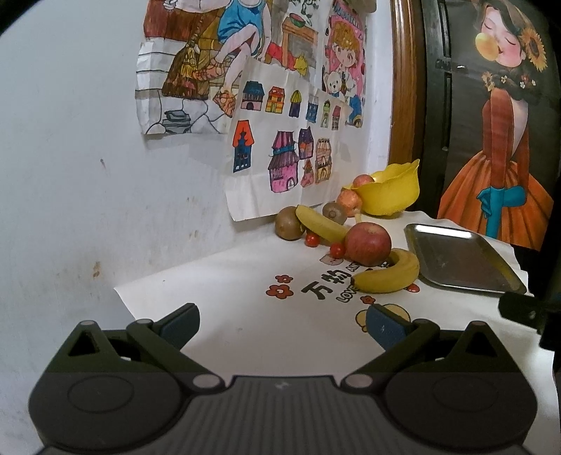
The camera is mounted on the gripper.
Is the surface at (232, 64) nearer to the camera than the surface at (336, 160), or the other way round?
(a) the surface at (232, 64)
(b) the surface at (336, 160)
a
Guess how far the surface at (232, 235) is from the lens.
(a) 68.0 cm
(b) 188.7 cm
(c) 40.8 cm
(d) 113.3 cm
c
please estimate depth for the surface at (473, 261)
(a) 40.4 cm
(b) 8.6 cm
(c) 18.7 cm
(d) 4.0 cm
a
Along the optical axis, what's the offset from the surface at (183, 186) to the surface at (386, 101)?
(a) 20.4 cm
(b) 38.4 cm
b
